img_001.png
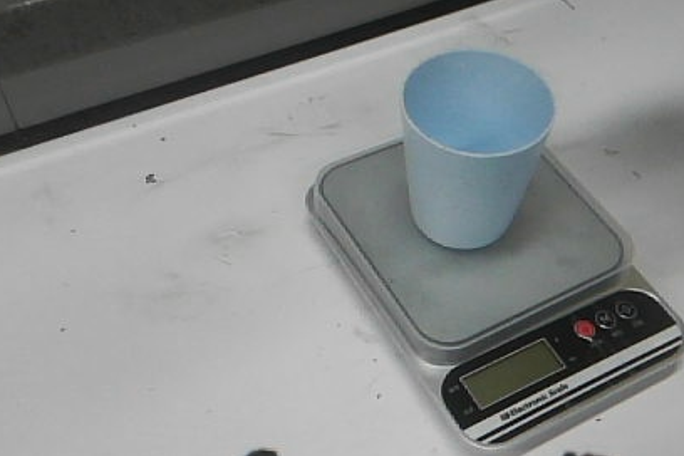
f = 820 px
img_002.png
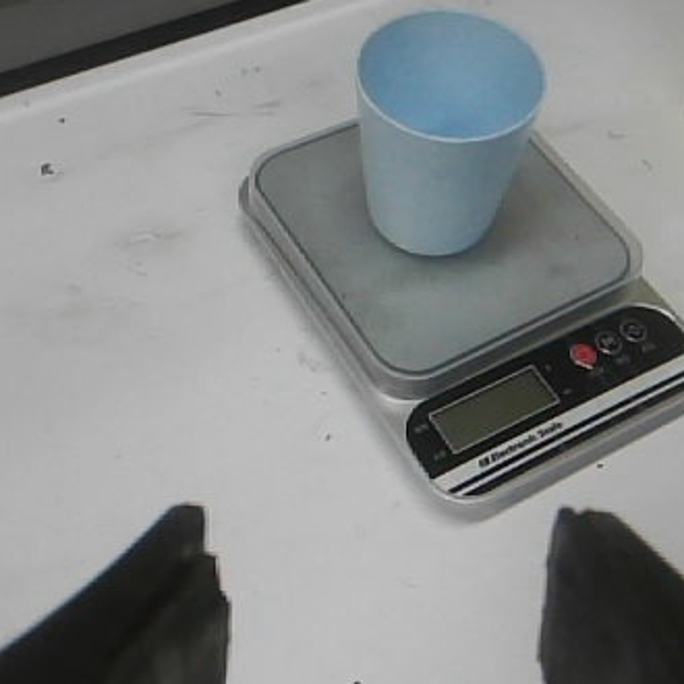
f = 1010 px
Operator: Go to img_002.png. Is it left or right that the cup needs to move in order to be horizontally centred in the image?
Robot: left
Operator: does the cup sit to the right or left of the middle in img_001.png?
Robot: right
